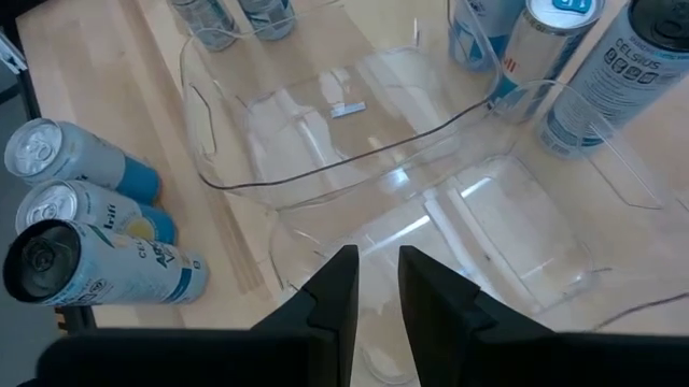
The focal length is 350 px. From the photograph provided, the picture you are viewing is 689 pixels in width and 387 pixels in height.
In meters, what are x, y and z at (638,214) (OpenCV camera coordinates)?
(0.268, 0.017, 0.315)

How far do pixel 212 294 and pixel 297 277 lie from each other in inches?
3.60

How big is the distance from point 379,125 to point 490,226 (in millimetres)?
155

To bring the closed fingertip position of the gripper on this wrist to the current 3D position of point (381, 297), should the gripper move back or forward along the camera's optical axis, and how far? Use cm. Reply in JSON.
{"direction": "forward", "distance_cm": 22.1}

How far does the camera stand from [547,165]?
1.121ft

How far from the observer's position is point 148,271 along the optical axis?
273 millimetres

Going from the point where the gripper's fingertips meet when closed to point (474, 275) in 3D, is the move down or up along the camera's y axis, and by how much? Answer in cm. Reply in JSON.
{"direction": "down", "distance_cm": 5.6}

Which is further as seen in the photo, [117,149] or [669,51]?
[117,149]

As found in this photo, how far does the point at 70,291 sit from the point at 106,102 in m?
0.34

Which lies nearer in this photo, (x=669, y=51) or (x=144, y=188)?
(x=669, y=51)

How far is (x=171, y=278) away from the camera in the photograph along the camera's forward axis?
0.30 meters

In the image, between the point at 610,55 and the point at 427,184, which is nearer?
the point at 610,55

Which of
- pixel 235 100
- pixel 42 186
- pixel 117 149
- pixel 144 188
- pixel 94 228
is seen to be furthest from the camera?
pixel 235 100

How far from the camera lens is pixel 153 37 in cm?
48.0

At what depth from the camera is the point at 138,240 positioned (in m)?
0.28

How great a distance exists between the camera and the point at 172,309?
14.19 inches

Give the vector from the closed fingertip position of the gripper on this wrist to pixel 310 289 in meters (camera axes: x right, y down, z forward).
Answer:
(-0.018, 0.001, -0.035)

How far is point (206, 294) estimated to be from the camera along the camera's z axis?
1.179 ft

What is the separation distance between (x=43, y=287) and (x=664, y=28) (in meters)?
0.41

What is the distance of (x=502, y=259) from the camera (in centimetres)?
32.3

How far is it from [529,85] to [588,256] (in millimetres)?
162

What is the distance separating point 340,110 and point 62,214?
0.27m

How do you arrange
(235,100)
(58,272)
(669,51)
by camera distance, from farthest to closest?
(235,100), (58,272), (669,51)

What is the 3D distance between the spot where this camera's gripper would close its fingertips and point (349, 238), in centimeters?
24.4

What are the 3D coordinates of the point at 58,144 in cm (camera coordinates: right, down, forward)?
(-24.1, -4.3, 29.1)

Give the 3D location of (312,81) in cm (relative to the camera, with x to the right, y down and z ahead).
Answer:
(-3.9, -13.7, 41.5)

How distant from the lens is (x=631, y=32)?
0.677ft
